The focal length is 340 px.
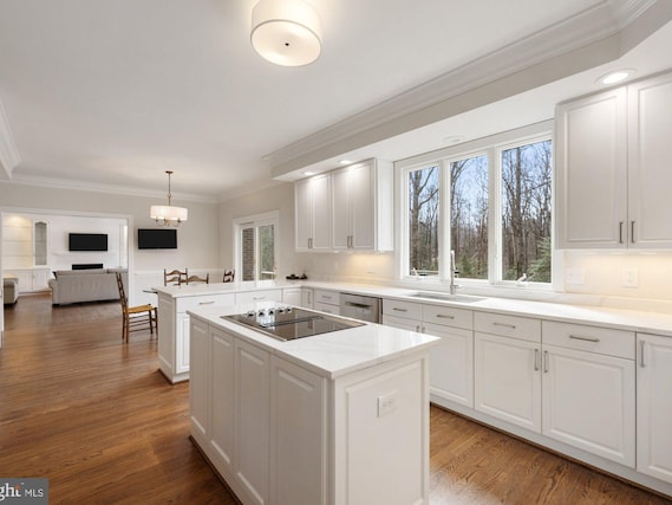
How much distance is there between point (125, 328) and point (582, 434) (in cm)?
544

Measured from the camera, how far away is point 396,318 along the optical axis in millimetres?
3142

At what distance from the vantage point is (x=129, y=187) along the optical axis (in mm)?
6712

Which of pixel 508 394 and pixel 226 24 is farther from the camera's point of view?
pixel 508 394

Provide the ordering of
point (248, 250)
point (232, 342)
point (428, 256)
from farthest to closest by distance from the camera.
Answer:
point (248, 250) > point (428, 256) > point (232, 342)

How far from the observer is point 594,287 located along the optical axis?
2.47 metres

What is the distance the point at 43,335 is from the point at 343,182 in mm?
5186

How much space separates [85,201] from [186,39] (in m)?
5.64

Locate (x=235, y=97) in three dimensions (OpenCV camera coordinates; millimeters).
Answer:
(-837, -1296, 2885)

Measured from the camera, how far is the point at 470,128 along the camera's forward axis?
9.25 feet

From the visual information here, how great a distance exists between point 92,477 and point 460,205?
11.7 ft

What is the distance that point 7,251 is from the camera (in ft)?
34.1

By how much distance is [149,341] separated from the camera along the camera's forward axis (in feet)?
16.4

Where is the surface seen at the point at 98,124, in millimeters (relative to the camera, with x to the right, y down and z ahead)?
(-2393, -1289, 3519)

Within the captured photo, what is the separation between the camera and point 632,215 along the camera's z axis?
2011mm

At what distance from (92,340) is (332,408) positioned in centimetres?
529

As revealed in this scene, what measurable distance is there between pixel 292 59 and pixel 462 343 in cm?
225

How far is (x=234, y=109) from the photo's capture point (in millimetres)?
3124

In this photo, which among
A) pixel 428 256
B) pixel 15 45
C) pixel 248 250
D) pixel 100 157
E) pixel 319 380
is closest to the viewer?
pixel 319 380

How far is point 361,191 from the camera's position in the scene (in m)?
3.91

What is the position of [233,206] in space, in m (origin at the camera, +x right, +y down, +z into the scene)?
(-2.17, -0.98, 7.33)

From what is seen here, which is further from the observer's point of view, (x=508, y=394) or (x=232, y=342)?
(x=508, y=394)

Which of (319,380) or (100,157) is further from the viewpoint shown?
(100,157)
